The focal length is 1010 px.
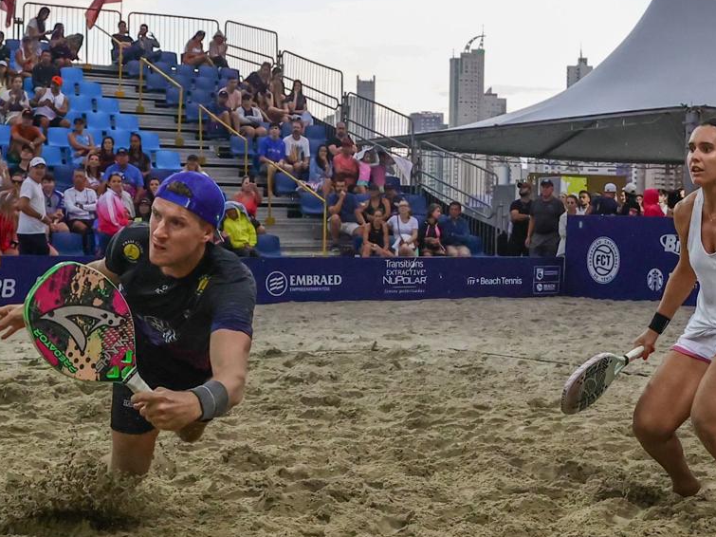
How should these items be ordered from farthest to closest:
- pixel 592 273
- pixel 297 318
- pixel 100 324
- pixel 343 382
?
pixel 592 273
pixel 297 318
pixel 343 382
pixel 100 324

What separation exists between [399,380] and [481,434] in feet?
5.55

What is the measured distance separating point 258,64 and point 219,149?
3.52 m

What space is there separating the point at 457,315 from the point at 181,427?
351 inches

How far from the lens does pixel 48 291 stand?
11.3ft

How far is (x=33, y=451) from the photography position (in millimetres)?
5424

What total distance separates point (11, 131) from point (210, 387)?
1197cm

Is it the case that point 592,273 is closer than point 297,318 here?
No

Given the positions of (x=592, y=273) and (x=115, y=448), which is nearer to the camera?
(x=115, y=448)

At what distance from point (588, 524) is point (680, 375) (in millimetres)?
795

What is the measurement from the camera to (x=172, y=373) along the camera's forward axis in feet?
13.7

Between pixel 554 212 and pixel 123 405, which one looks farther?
pixel 554 212

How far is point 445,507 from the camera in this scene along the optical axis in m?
4.54

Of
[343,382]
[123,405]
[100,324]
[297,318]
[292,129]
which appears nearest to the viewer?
[100,324]

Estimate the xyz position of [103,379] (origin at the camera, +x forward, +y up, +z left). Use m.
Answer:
(3.44, -0.38, 0.85)

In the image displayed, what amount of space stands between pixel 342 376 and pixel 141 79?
40.6 feet

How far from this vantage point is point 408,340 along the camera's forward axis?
979 cm

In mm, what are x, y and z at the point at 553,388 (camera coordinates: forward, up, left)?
(7351, -880, -1432)

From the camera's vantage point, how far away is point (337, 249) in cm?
1525

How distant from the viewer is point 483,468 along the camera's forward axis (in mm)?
5182

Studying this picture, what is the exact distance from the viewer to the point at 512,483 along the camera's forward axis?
193 inches

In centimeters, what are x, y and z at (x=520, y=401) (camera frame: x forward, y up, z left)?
(689, -91, -111)

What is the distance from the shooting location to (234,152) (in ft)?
56.2
